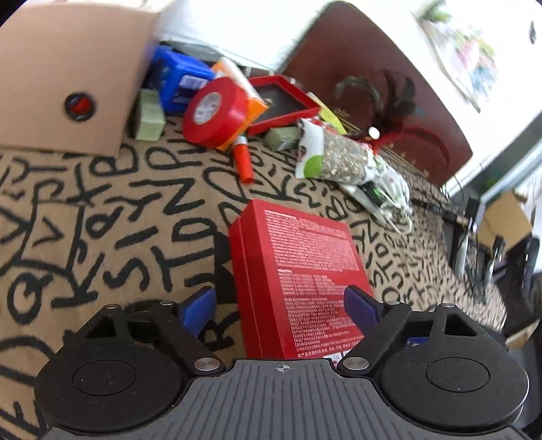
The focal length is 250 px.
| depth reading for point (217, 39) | 34.0 cm |
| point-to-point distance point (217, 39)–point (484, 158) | 124.2 cm |
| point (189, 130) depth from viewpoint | 22.7 cm |
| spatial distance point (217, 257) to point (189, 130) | 13.7 cm |
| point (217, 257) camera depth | 17.7 cm |
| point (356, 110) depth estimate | 53.2 cm |
